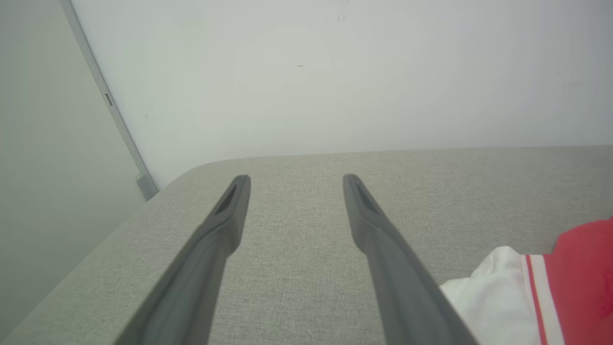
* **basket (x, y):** No basket in view.
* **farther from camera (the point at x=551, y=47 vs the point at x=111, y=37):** The point at x=111, y=37.
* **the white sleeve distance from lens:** 16.7 cm.
